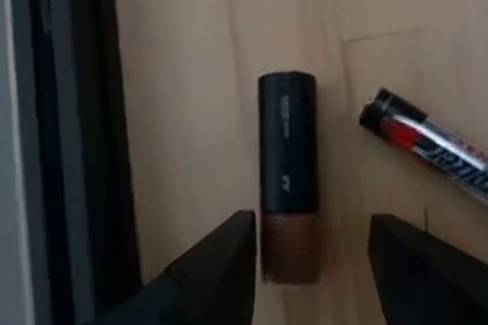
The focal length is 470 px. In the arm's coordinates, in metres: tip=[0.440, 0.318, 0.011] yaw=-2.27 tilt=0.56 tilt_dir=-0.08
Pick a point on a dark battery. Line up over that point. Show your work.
Dark battery: at (289, 175)
Spot straight below the gripper: (312, 232)
Offset right in the picture ≈ -0.002 m
Offset up in the picture ≈ 0.013 m
Picture right, in the arm's axes = (cos(yaw), sin(yaw)) = (cos(-2.27), sin(-2.27)) = (-0.644, -0.765)
Picture up, in the arm's axes = (-sin(yaw), cos(yaw)) = (0.765, -0.644)
Move = offset right × picture right + offset up × picture up = -0.002 × (-0.644, -0.765) + 0.013 × (0.765, -0.644) = (0.011, -0.007) m
Target = tip + move = (0.440, 0.318) + (0.011, -0.007) = (0.451, 0.311) m
Distance to move = √(0.011² + (-0.007)²) = 0.013 m
Lined up before the move (within 0.02 m)? 0.013 < 0.02, so yes
